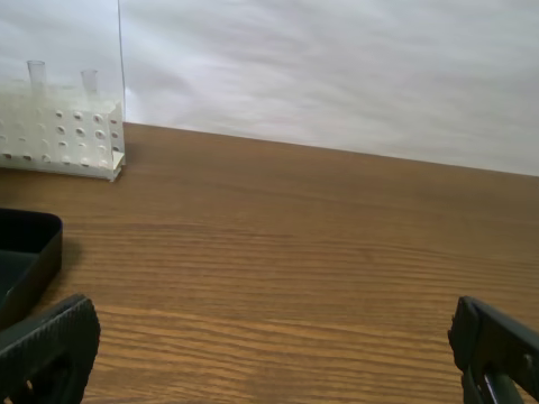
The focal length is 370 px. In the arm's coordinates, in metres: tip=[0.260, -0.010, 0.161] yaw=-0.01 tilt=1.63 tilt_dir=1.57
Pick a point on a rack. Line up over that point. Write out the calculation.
Rack: at (34, 127)
Where the gripper would land: below the picture
Gap right in the picture ≈ -0.282 m
Gap up in the picture ≈ 0.308 m
Picture right, in the arm's axes = (cos(yaw), sin(yaw)) = (cos(-0.01), sin(-0.01)) = (1.000, -0.010)
Picture up, in the arm's axes = (-sin(yaw), cos(yaw)) = (0.010, 1.000)
Move = gap right × picture right + gap up × picture up = -0.282 × (1.000, -0.010) + 0.308 × (0.010, 1.000) = (-0.279, 0.311) m
Goal = tip + move = (0.260, -0.010) + (-0.279, 0.311) = (-0.019, 0.301) m
Length of the move = √((-0.279)² + 0.311²) = 0.418 m
Already lined up (within 0.02 m)? 0.418 ≥ 0.02, so no
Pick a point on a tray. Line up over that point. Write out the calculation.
Tray: at (23, 238)
Where the gripper would land: below the picture
Gap right in the picture ≈ -0.215 m
Gap up in the picture ≈ 0.173 m
Picture right, in the arm's axes = (cos(yaw), sin(yaw)) = (cos(-0.01), sin(-0.01)) = (1.000, -0.010)
Picture up, in the arm's axes = (-sin(yaw), cos(yaw)) = (0.010, 1.000)
Move = gap right × picture right + gap up × picture up = -0.215 × (1.000, -0.010) + 0.173 × (0.010, 1.000) = (-0.213, 0.175) m
Goal = tip + move = (0.260, -0.010) + (-0.213, 0.175) = (0.047, 0.165) m
Length of the move = √((-0.213)² + 0.175²) = 0.276 m
Already lined up (within 0.02 m)? 0.276 ≥ 0.02, so no
